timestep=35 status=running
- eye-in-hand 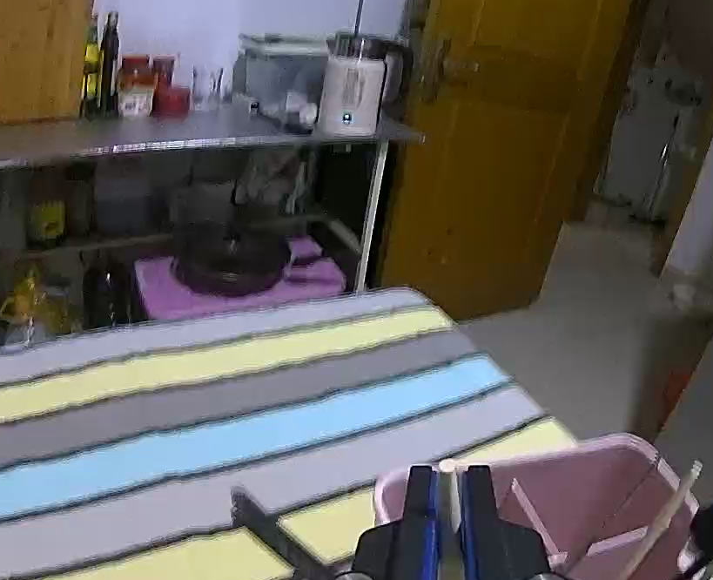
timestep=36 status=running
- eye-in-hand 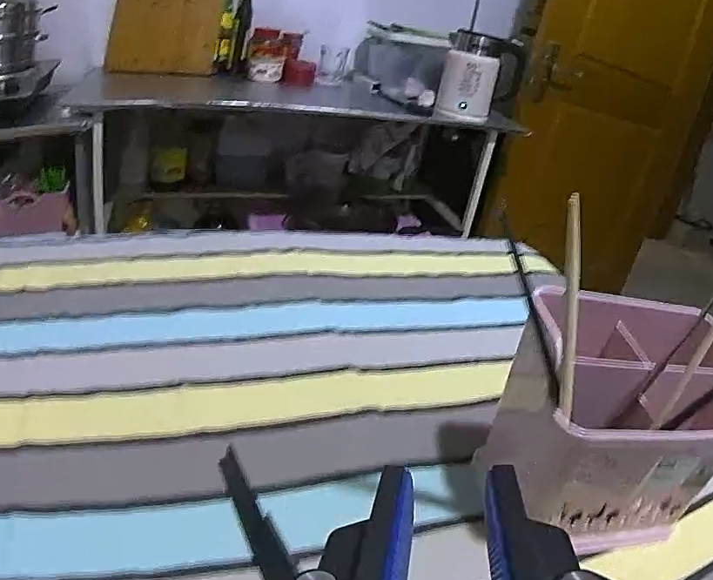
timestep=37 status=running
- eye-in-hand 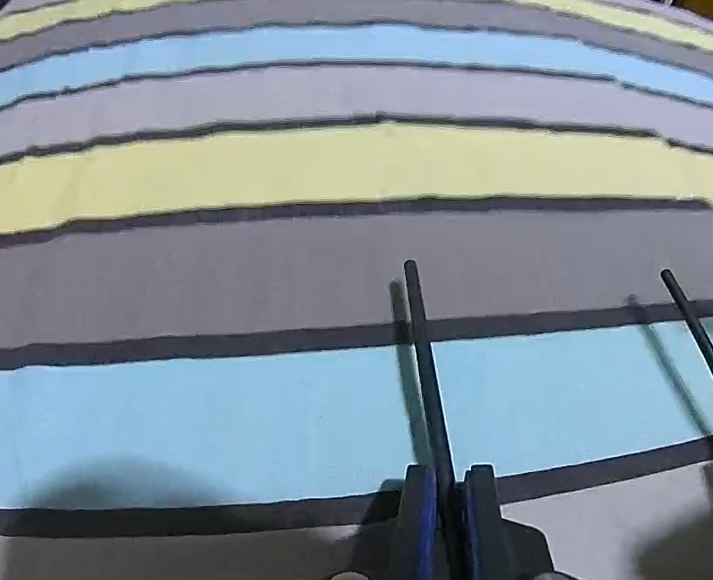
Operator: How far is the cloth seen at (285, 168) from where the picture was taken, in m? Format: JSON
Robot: {"value_m": 0.2}
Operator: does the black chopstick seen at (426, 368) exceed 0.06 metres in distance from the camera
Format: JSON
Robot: {"value": true}
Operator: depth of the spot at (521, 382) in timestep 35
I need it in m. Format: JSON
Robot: {"value_m": 1.7}
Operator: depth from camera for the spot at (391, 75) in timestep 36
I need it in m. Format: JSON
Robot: {"value_m": 1.5}
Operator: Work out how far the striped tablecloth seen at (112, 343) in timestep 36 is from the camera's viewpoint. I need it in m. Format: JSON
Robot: {"value_m": 0.4}
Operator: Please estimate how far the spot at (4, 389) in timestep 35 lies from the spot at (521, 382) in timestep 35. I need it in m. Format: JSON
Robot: {"value_m": 1.6}
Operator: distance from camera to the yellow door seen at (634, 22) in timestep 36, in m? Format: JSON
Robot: {"value_m": 1.4}
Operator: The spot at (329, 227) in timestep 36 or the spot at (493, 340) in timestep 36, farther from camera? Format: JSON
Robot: {"value": "spot at (329, 227) in timestep 36"}
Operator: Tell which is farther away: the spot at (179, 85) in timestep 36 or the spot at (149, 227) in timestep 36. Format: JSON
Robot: {"value": "spot at (149, 227) in timestep 36"}
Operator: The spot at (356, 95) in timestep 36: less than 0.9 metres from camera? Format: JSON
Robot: {"value": false}
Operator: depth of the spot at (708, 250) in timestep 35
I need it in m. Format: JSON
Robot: {"value_m": 2.4}
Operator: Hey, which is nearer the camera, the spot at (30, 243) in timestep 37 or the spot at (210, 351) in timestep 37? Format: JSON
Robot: {"value": "spot at (210, 351) in timestep 37"}
